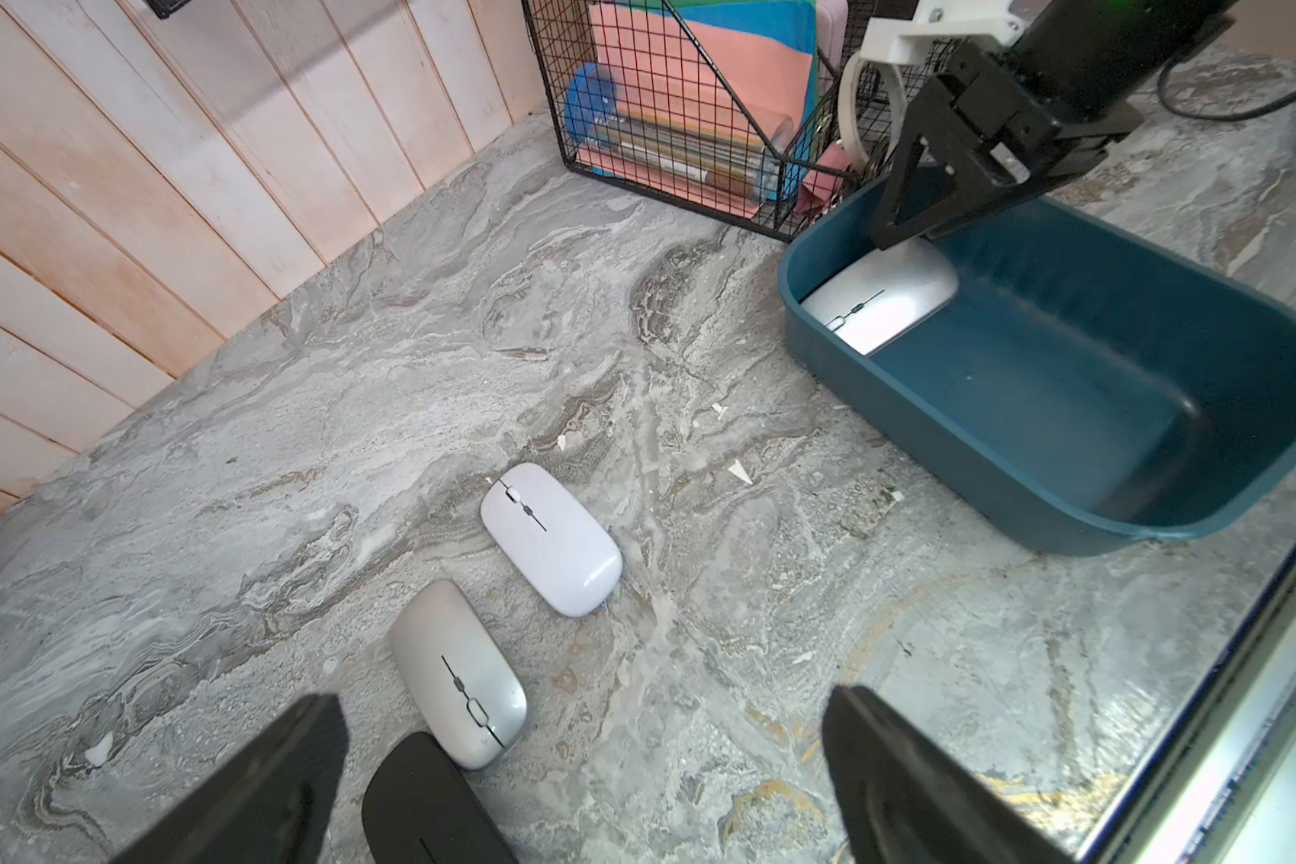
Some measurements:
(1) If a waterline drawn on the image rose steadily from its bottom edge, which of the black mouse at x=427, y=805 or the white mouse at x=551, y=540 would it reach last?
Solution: The white mouse.
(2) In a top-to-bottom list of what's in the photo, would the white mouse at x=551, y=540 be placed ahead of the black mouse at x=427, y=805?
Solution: Yes.
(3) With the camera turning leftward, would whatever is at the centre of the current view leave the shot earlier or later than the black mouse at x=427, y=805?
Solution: Earlier.
